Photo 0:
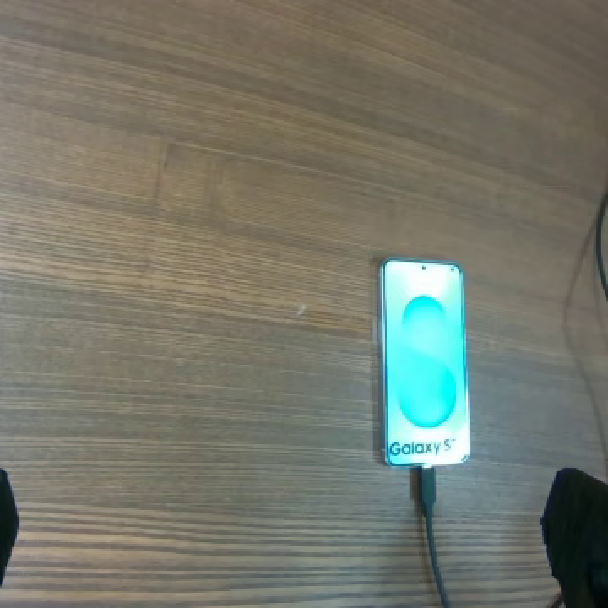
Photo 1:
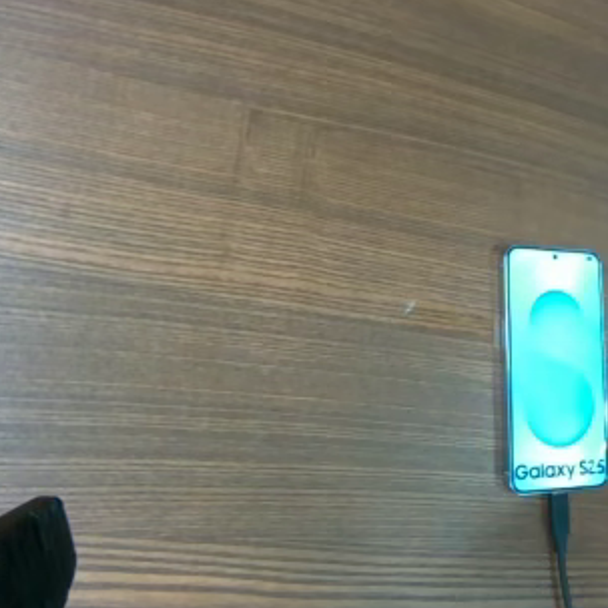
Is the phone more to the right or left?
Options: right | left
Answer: right
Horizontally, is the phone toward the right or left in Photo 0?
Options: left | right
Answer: right
